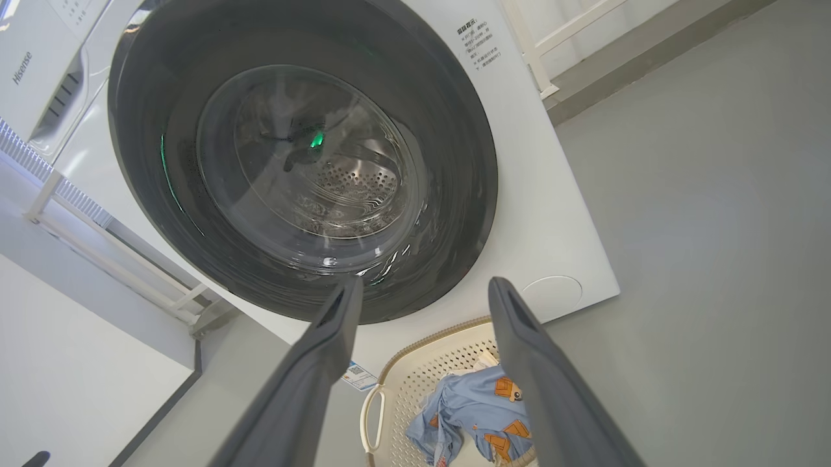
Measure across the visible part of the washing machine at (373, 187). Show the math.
Physical size ≈ 68.8 cm
Edge pixels: (77, 187), (577, 187)
Size in pixels = 577 - 77 = 500 px
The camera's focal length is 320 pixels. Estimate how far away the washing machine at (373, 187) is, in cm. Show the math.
Distance from the camera = focal length · physical size / size in pixels = 320 · 68.8 / 500 = 44.0 cm
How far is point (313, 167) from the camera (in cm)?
45.2
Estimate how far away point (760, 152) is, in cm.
56.1
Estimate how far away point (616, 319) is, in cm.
51.2
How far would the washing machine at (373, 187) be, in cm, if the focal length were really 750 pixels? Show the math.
Distance from the camera = focal length · physical size / size in pixels = 750 · 68.8 / 500 = 103.2 cm
